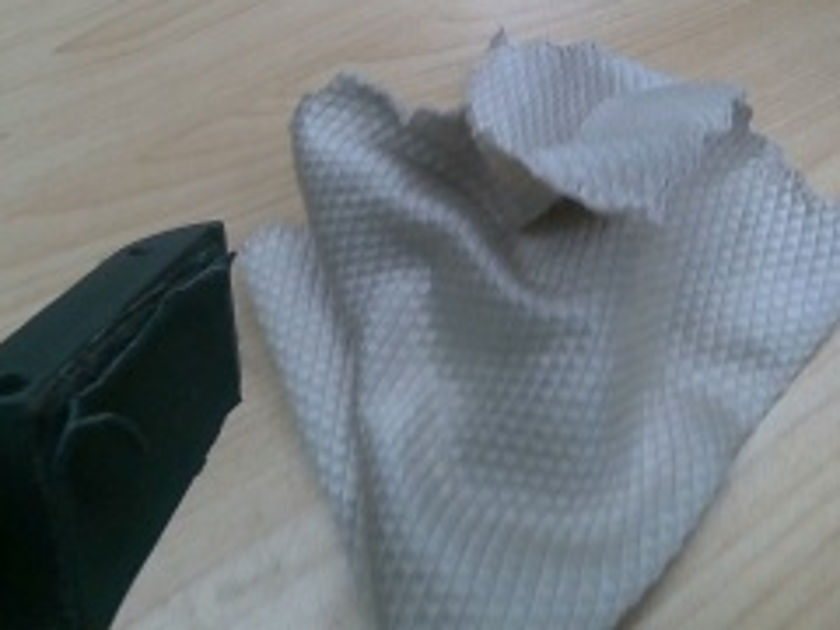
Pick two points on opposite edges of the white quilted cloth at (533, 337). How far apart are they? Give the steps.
Real size ~ 10.7 cm
Edge pixels: (300, 173), (724, 471)
Size in pixels = sqrt((724 - 300)**2 + (471 - 173)**2) = 518 px
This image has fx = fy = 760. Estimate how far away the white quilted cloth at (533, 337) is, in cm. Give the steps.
Depth = focal length * real size / size in pixels = 760 * 10.7 / 518 = 15.7 cm
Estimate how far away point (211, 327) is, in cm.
8.5
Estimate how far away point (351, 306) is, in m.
0.164
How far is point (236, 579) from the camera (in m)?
0.143
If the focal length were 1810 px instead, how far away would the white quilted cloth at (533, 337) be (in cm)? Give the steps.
Depth = focal length * real size / size in pixels = 1810 * 10.7 / 518 = 37.4 cm
